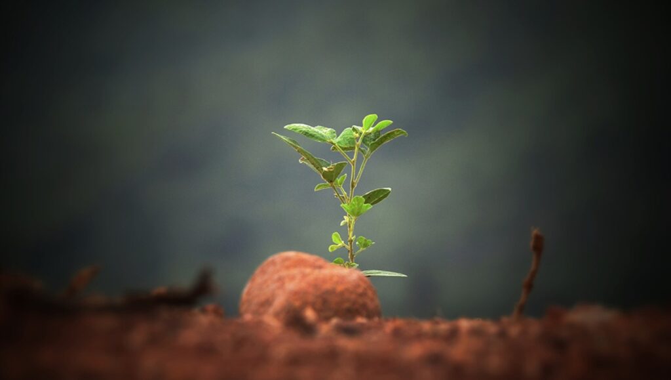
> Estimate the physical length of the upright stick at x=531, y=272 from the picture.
3.4cm.
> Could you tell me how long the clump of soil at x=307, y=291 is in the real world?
5.5cm.
